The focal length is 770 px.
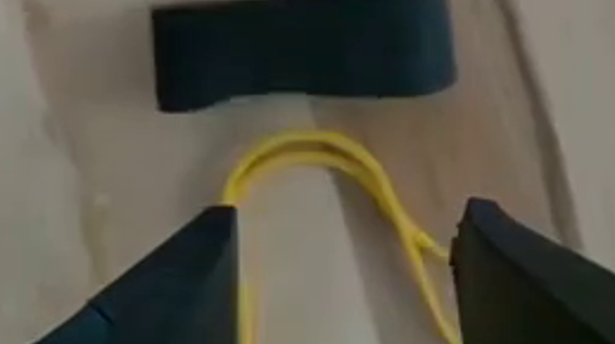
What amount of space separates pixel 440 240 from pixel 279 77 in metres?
0.047

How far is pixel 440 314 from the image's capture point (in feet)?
0.526

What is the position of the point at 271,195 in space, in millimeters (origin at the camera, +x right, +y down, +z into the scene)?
(-7, 4, 155)

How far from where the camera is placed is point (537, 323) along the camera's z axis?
7.9cm

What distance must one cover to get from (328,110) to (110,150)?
0.044 metres

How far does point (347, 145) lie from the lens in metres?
0.151

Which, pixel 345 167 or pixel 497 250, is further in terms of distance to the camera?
pixel 345 167

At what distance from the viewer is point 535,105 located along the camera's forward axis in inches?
5.90

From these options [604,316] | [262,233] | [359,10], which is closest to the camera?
[604,316]

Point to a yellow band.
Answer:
[316, 190]

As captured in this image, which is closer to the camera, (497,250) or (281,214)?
(497,250)

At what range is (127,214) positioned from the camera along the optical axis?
15.7 centimetres

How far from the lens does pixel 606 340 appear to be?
0.068 m

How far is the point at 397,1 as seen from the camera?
13.4cm

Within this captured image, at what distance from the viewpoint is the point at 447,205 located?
15.5 cm

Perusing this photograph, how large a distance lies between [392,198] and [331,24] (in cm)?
3.7

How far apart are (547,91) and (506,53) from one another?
1.1 centimetres

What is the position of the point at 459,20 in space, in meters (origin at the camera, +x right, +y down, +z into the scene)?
(0.029, -0.029, 0.146)
